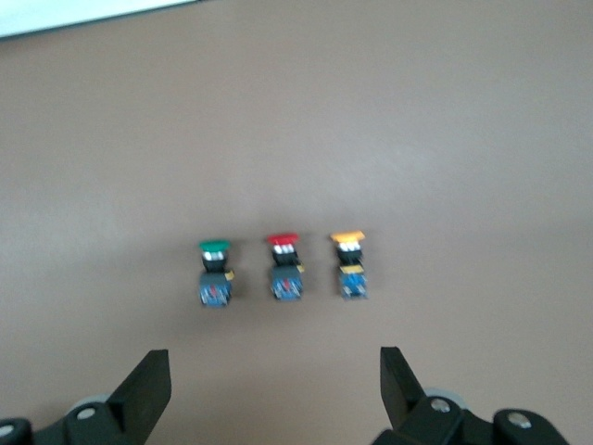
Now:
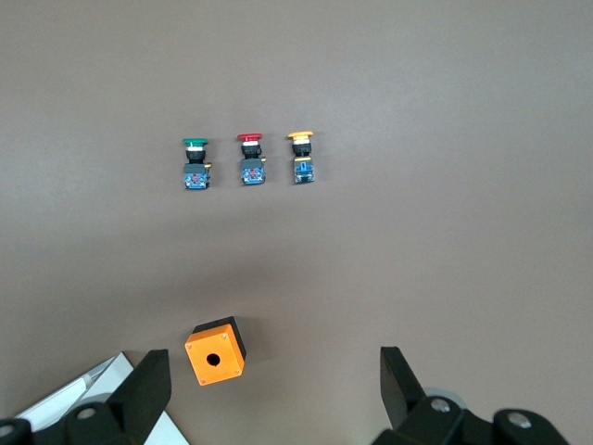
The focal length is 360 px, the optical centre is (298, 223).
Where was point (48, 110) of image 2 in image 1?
[36, 209]
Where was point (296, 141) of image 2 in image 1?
[341, 244]
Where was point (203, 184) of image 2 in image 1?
[223, 300]
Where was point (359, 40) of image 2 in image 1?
[417, 117]
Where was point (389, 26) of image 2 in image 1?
[455, 100]
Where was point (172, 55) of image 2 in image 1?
[187, 141]
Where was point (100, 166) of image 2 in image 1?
[95, 275]
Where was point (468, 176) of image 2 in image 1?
[566, 281]
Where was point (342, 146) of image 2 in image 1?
[400, 246]
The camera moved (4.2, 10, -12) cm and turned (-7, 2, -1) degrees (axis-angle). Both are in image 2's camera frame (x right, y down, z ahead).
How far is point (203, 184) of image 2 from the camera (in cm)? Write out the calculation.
Same point in image 1: (223, 300)
Lens distortion: small
Without the rotation = (223, 300) rotated by (7, -2, 1) degrees = (210, 254)
Parallax in y = 254 - 184 = 70 px
Pixels from centre = 254 - 223 = 31 px
Depth = (focal length * move down - pixels from centre * move ahead) / parallax = (360 * 10 - 31 * (-12)) / 70 = (3600 - (-372)) / 70 = 3972 / 70 = 56.7 cm
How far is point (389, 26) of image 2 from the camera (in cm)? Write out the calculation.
Same point in image 1: (455, 100)
Lens distortion: small
Without the rotation = (455, 100) rotated by (7, -2, 1) degrees = (450, 54)
Parallax in x = 450 - 389 = 61 px
Pixels from centre = 450 - 298 = 152 px
Depth = (focal length * move right - pixels from centre * move ahead) / parallax = (360 * 4.2 - 152 * (-12)) / 61 = (1512 - (-1824)) / 61 = 3336 / 61 = 54.7 cm
